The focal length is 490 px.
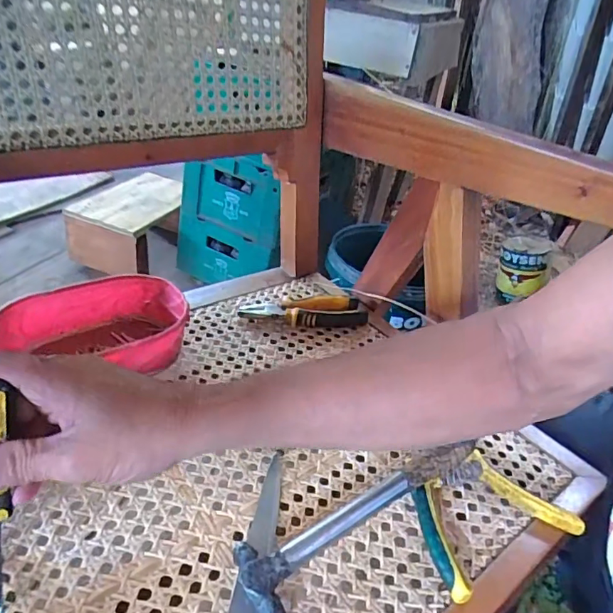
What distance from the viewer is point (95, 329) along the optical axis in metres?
0.550

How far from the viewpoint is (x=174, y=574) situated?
1.153 feet

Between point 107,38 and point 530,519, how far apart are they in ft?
1.893

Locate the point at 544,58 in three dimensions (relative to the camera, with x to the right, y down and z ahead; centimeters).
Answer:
(104.5, -109.3, 216.0)

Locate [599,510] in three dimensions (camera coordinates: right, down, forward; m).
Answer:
(0.265, 0.184, 0.441)

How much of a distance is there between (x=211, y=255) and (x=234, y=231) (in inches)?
5.08

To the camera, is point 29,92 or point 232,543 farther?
point 29,92

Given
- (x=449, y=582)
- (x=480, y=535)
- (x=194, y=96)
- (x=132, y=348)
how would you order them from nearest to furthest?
1. (x=449, y=582)
2. (x=480, y=535)
3. (x=132, y=348)
4. (x=194, y=96)

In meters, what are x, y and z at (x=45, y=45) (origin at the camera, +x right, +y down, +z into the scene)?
(-0.227, -0.227, 0.427)

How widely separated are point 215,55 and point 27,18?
184mm

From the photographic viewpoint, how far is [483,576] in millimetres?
378

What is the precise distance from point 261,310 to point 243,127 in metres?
0.219

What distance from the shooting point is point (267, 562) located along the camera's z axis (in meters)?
0.344

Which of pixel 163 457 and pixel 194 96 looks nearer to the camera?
pixel 163 457

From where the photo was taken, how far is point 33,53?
1.388 feet

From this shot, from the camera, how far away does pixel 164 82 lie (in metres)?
0.501

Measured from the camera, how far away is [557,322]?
0.997 feet

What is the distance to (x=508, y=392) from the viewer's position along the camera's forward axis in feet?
1.083

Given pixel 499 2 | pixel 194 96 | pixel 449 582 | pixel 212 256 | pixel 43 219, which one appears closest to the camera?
pixel 449 582

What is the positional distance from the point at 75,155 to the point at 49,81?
66 millimetres

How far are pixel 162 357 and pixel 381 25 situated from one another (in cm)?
100.0

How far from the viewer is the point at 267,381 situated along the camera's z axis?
308 mm

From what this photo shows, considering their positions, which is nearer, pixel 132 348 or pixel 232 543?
pixel 232 543
